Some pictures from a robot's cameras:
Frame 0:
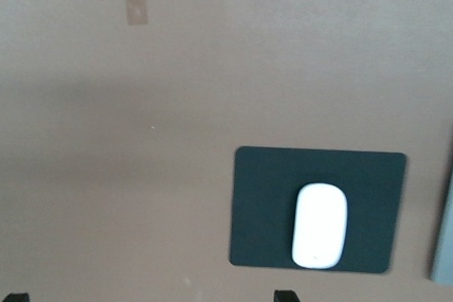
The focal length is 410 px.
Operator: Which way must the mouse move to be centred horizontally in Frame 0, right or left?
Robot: Left
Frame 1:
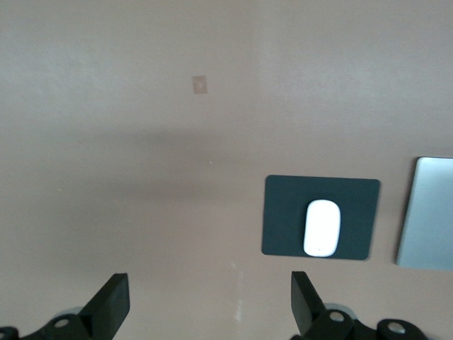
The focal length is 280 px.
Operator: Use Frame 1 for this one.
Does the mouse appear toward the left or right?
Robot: Right
